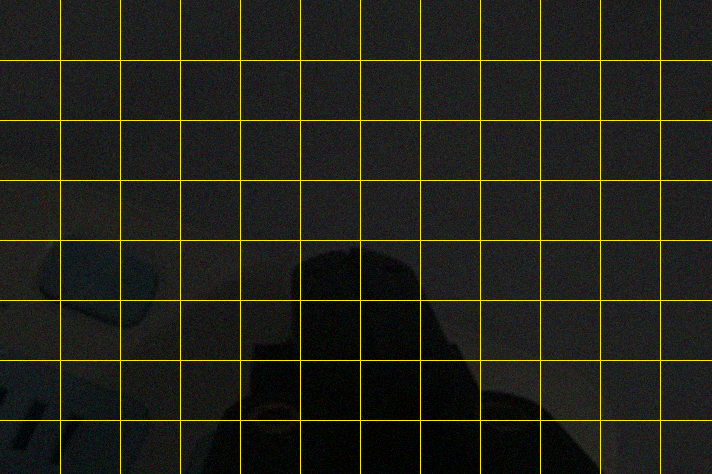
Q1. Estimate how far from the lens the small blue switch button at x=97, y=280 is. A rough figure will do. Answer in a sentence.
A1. I'd estimate 4 in.

